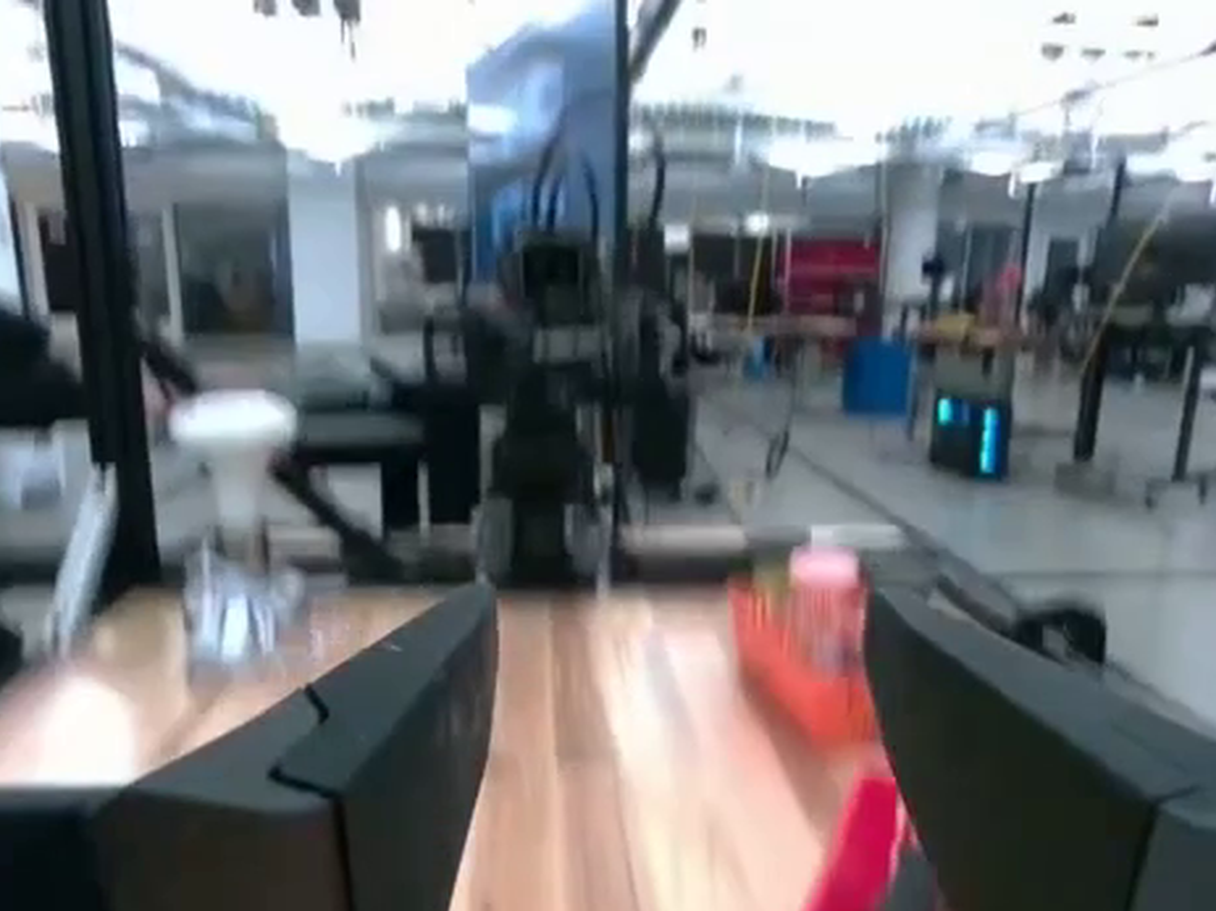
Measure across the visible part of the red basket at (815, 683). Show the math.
Actual span ≈ 8.5 cm
Opposite edges: (797, 601), (811, 737)
Span in pixels = √((811 − 797)² + (737 − 601)²) = 137 px
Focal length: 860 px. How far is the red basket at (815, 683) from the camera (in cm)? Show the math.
Distance from the camera = focal length × actual span ÷ span in pixels = 860 × 8.5 ÷ 137 = 53.4 cm
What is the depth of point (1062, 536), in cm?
377.6
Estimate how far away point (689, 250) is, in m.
4.91
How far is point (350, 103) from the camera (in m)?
3.92
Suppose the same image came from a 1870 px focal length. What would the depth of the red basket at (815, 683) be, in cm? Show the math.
Distance from the camera = focal length × actual span ÷ span in pixels = 1870 × 8.5 ÷ 137 = 116.0 cm
